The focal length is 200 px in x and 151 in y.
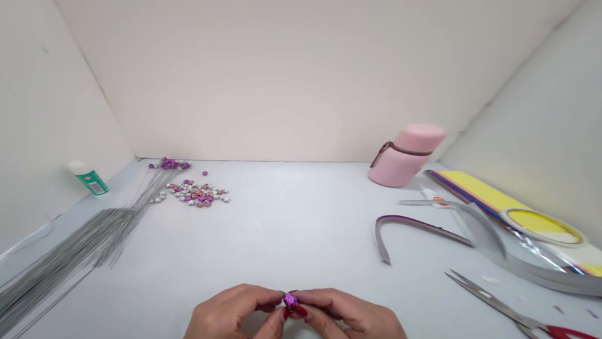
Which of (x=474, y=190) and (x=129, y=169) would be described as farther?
(x=474, y=190)

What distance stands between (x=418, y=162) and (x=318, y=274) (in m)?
0.350

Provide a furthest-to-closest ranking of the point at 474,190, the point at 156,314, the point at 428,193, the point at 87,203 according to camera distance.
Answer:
the point at 474,190
the point at 428,193
the point at 87,203
the point at 156,314

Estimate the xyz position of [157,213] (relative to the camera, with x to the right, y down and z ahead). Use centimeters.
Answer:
(-24.6, 10.2, 29.0)

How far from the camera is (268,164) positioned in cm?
50.7

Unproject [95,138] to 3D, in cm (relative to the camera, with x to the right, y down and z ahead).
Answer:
(-41.7, -9.1, 31.5)

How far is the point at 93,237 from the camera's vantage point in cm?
22.0

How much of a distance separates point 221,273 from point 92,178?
0.311 m

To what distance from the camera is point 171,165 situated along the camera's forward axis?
409 mm

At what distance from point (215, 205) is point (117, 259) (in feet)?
0.590

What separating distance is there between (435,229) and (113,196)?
577 mm

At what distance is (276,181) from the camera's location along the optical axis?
442 millimetres

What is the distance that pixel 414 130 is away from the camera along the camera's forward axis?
0.438 meters

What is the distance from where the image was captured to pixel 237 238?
0.290 metres

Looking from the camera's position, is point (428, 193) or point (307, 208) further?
point (428, 193)

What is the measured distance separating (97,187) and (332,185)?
1.556 feet

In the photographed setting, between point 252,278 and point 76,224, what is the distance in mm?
304

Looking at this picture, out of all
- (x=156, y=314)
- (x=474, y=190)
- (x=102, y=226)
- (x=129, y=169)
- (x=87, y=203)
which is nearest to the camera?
(x=156, y=314)

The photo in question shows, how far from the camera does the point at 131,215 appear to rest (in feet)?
0.892

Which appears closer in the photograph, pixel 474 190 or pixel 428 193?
pixel 428 193

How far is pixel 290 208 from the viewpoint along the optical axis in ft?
1.243

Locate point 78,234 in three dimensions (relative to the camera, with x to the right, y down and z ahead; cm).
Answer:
(-33.5, 13.3, 21.6)

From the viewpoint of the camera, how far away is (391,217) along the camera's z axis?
0.394m
